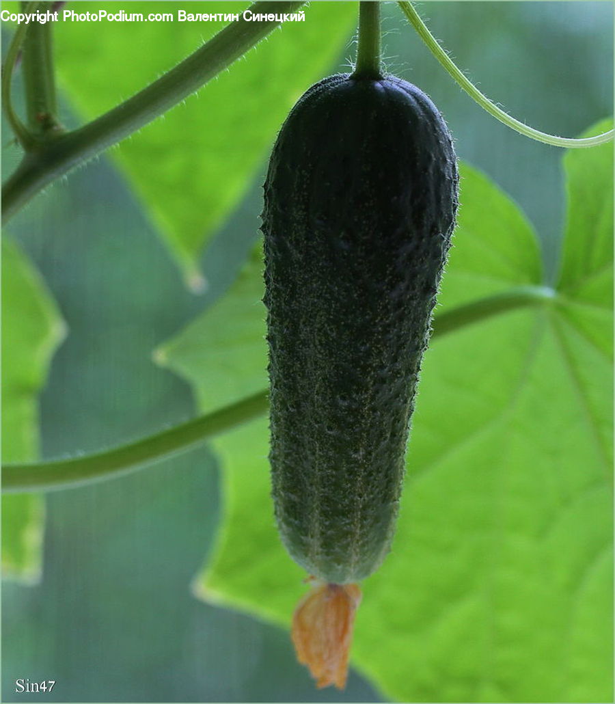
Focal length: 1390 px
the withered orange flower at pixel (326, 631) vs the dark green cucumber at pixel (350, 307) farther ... the withered orange flower
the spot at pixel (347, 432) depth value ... 0.250 meters
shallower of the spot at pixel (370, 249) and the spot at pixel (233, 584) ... the spot at pixel (370, 249)
